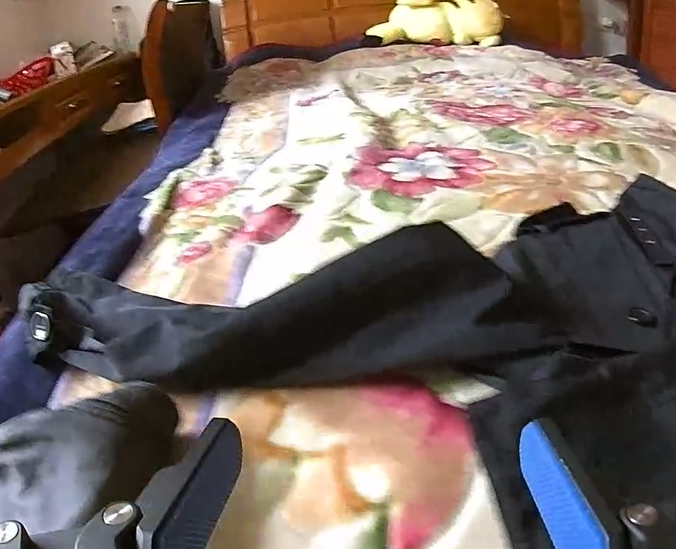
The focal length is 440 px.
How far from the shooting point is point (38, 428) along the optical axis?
19.1 cm

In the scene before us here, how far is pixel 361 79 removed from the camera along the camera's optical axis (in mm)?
1087

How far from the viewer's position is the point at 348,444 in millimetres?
241

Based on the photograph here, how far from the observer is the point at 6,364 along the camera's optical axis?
0.32 meters

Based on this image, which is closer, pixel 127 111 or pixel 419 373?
pixel 419 373

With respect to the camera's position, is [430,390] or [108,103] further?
[108,103]

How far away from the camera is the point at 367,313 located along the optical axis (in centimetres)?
25.7

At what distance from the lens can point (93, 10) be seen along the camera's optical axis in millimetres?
1384

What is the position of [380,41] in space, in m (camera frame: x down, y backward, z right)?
(-0.749, -1.260, 0.119)

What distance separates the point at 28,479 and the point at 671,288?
47.6 centimetres

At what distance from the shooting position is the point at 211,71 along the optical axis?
1248 millimetres

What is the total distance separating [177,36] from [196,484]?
1142 millimetres

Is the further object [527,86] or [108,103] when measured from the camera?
[108,103]

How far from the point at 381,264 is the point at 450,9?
4.296ft

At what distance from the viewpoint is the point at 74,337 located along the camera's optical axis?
32.0cm

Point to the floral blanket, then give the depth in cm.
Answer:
(391, 157), 59.8 cm

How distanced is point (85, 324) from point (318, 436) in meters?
0.23

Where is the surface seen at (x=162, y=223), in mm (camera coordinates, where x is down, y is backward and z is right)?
(-69, -529, -226)
